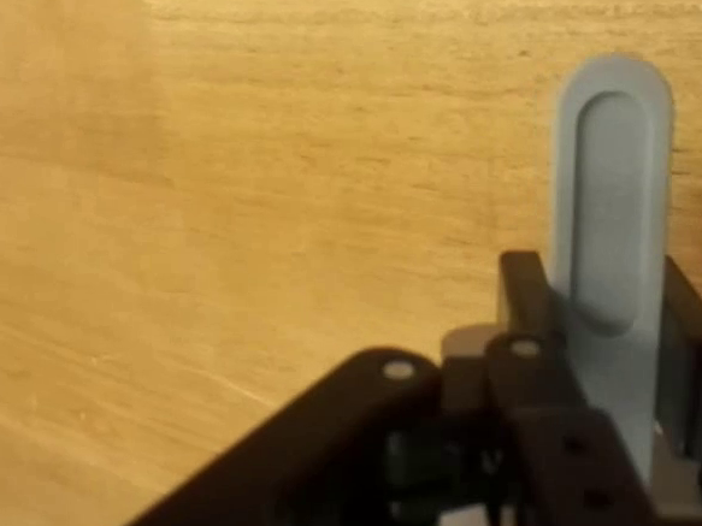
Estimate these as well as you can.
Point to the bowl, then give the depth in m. I can't see the bowl here.
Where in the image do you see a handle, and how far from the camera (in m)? [613, 206], 0.141m
